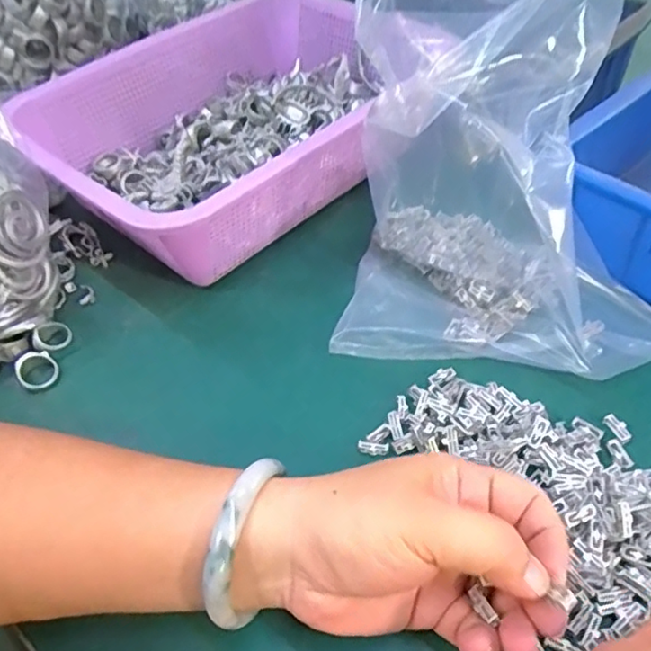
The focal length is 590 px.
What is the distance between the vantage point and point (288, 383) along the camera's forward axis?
0.351m

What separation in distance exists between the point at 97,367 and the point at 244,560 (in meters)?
0.203

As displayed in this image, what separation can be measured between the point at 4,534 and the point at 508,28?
31.6cm

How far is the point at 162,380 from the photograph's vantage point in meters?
0.361

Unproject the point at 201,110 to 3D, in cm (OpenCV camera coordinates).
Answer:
(-10.5, -18.2, 52.5)

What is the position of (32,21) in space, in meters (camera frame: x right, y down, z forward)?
(-0.245, -0.253, 0.525)

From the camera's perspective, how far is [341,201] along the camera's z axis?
0.476 meters

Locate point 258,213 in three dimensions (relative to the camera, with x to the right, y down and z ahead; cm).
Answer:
(-4.3, -7.1, 39.1)

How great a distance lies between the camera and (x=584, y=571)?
0.826 ft

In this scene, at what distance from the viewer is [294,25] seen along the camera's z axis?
0.552 metres

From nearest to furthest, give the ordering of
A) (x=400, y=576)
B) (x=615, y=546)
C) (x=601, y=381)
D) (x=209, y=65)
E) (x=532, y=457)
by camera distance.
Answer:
(x=400, y=576), (x=615, y=546), (x=532, y=457), (x=601, y=381), (x=209, y=65)

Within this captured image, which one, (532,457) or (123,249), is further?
(123,249)

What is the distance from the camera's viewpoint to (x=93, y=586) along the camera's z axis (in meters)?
0.235

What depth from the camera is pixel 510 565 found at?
199mm

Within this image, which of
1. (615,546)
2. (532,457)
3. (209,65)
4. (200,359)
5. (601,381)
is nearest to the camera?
(615,546)

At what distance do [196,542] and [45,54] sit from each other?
0.490m

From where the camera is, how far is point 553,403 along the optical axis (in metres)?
0.330

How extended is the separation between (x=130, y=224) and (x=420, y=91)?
169 millimetres

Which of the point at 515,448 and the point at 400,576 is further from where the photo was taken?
the point at 515,448

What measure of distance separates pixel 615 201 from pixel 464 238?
0.298 feet

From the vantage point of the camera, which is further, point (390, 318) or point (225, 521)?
point (390, 318)

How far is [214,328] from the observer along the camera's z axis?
1.262 feet

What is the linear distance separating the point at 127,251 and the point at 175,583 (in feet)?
0.910
